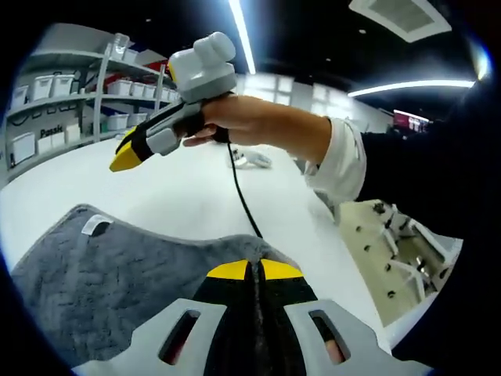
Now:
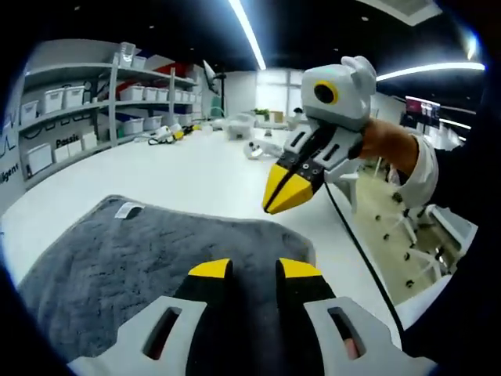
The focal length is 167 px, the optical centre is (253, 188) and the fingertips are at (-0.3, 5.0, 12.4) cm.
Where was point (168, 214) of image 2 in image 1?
[137, 234]
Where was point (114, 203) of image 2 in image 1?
[83, 213]
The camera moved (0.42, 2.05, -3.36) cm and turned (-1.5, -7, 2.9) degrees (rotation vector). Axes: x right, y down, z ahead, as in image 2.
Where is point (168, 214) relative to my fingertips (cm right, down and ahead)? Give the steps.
Match in image 1: (137, 234)
Lens distortion: too large to triangulate
Estimated depth ≈ 20.5 cm
Right of the camera ≈ -11.5 cm
Down from the camera ≈ 3.5 cm
Offset = (right, down, depth) - fingertips = (-11.5, 3.5, 20.5) - (-0.3, 5.0, 12.4) = (-11.2, -1.5, 8.1) cm
If I closed now, would that point be between the fingertips? no
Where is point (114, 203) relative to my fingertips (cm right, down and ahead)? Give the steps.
Match in image 1: (83, 213)
Lens distortion: too large to triangulate
Estimated depth ≈ 20.5 cm
Right of the camera ≈ -23.0 cm
Down from the camera ≈ 2.5 cm
Offset = (right, down, depth) - fingertips = (-23.0, 2.5, 20.5) - (-0.3, 5.0, 12.4) = (-22.7, -2.5, 8.1) cm
If I closed now, would that point be between the fingertips? no
